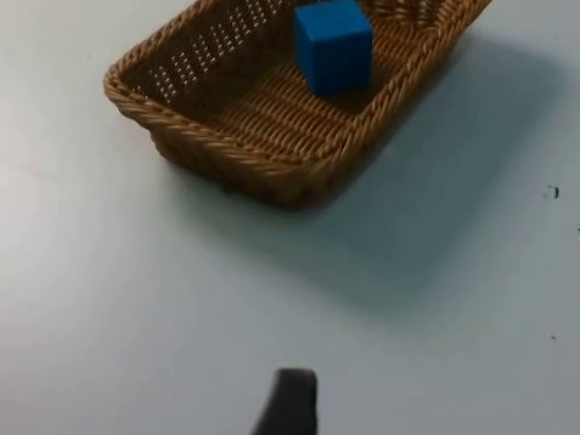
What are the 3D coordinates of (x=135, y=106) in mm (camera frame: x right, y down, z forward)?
(-104, -75, 502)

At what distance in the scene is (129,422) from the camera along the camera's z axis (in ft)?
1.37

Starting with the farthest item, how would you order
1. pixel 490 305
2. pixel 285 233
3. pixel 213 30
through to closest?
pixel 213 30 → pixel 285 233 → pixel 490 305

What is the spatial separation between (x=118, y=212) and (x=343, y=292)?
0.17 meters

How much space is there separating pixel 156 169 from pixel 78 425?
0.21 meters

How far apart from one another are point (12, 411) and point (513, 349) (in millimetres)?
292

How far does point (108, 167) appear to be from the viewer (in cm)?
55.8

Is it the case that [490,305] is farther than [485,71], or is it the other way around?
[485,71]

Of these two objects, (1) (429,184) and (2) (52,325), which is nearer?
(2) (52,325)

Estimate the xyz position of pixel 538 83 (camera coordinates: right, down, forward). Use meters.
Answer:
(0.202, -0.110, 0.610)

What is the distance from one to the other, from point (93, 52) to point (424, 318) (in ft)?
1.27

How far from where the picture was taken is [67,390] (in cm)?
43.2

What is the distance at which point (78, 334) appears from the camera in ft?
1.50

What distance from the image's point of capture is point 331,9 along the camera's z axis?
57.8 cm

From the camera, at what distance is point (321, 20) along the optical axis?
1.862 ft

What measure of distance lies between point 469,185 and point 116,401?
28.4 cm

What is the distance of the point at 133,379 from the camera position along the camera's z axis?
0.43 metres

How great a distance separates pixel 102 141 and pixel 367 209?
0.707 ft

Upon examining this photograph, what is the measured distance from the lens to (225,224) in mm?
516

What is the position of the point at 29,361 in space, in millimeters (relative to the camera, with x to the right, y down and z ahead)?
(-156, 87, 447)

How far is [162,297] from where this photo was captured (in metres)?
0.47

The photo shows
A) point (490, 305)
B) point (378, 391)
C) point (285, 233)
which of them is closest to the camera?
point (378, 391)

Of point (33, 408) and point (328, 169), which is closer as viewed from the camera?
point (33, 408)
